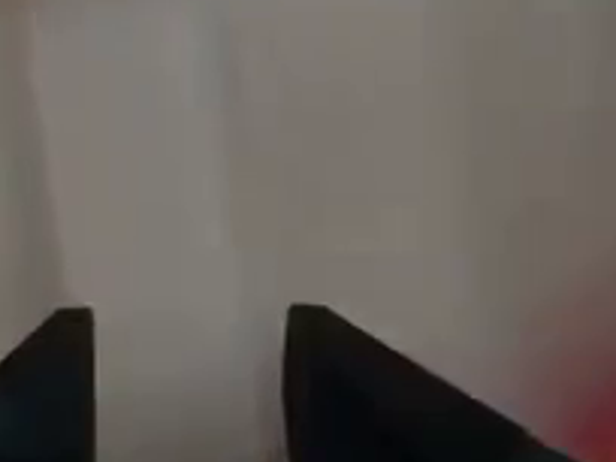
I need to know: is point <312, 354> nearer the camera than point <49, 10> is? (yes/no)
Yes.
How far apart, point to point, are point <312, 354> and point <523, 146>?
12.4 cm.
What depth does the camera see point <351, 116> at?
21.2 cm.
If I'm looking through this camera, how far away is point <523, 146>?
21.0 cm.
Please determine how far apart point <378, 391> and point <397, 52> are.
13.3 cm.
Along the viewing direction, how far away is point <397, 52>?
20.8 cm.
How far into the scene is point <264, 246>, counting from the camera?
22.2 cm.
